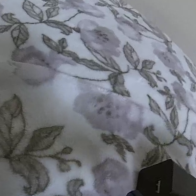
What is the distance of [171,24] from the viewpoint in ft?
1.193

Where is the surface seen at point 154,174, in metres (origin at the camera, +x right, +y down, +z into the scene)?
(0.051, 0.060, 0.142)

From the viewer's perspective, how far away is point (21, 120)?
5.27 inches

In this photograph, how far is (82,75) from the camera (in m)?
0.189

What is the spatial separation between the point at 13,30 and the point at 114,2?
23.9cm

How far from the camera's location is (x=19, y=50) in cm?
17.2

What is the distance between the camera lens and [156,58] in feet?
0.939

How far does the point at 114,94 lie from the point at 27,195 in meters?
0.121

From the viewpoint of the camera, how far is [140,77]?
9.25 inches

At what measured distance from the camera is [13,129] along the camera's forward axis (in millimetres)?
127

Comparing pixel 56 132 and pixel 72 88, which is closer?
pixel 56 132

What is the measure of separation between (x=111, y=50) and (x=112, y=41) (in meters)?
0.022

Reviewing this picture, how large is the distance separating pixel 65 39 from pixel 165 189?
0.185 m

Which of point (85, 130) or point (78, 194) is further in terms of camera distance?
point (85, 130)

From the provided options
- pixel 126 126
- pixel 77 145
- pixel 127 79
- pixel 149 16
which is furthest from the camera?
pixel 149 16

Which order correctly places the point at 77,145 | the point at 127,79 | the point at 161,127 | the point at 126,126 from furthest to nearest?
1. the point at 127,79
2. the point at 161,127
3. the point at 126,126
4. the point at 77,145

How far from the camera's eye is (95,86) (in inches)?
7.12

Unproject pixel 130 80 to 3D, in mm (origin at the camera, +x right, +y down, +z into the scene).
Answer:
(39, -22, 221)

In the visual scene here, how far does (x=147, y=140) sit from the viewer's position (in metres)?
0.183

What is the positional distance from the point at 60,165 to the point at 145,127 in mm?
100

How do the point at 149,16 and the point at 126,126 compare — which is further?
the point at 149,16

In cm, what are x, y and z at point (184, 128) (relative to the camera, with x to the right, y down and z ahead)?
(11.9, 3.4, 23.0)

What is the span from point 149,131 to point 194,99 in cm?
15.3
